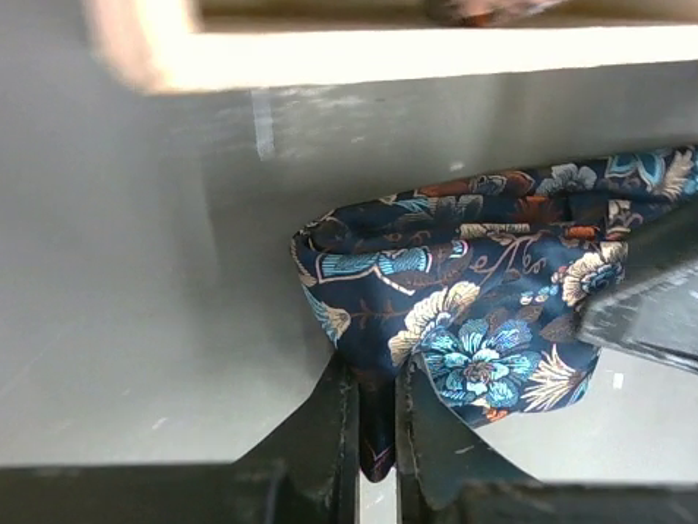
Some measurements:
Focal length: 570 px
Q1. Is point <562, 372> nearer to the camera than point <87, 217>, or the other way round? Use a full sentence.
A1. Checking point <87, 217> against point <562, 372>, the one with less depth is point <87, 217>.

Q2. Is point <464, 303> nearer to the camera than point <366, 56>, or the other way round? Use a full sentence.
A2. Checking point <366, 56> against point <464, 303>, the one with less depth is point <366, 56>.

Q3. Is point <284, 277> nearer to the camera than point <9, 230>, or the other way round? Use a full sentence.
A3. Checking point <9, 230> against point <284, 277>, the one with less depth is point <9, 230>.

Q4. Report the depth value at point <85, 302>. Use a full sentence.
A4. Point <85, 302> appears at a camera distance of 12.5 cm.

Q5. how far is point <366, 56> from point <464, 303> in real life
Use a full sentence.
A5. The segment joining point <464, 303> and point <366, 56> has a length of 7.0 cm.

